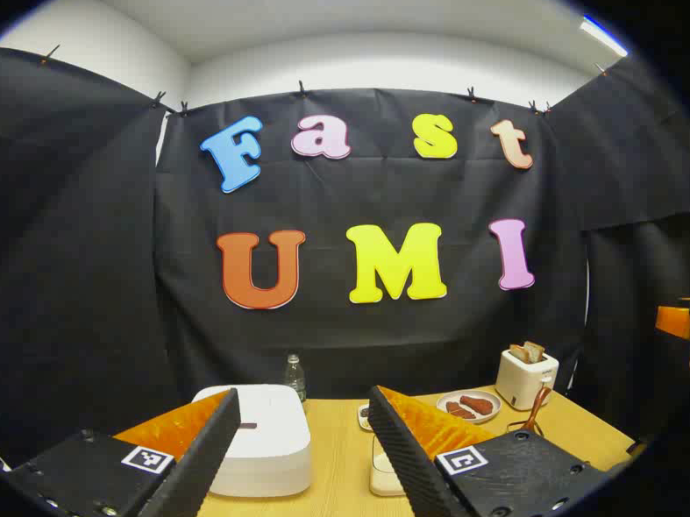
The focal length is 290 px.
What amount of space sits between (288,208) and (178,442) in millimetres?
933

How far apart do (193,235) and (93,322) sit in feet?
1.65

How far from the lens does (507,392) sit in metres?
0.62

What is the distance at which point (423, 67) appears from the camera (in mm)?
1061

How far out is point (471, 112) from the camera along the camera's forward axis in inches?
38.46

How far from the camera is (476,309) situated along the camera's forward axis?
0.89 m

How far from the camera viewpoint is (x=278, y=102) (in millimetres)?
993

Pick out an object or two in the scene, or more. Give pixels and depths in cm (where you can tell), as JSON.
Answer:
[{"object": "cream container", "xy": [384, 478]}, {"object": "wooden table", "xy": [335, 511]}, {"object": "white rice cooker", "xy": [265, 441], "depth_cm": 33.4}]

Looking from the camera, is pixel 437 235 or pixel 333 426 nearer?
pixel 333 426

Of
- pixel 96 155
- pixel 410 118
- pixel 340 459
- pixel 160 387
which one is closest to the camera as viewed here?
pixel 340 459

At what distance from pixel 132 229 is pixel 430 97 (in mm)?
1314

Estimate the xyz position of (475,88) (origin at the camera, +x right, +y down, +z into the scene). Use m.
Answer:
(0.655, -0.923, 1.005)

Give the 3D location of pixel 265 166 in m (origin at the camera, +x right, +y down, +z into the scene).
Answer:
(-0.286, -0.387, 0.953)

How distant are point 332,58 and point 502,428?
1799mm

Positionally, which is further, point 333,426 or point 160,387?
point 160,387

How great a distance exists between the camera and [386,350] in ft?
2.94

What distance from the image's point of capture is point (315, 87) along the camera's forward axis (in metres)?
1.07

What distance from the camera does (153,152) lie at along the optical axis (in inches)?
33.47
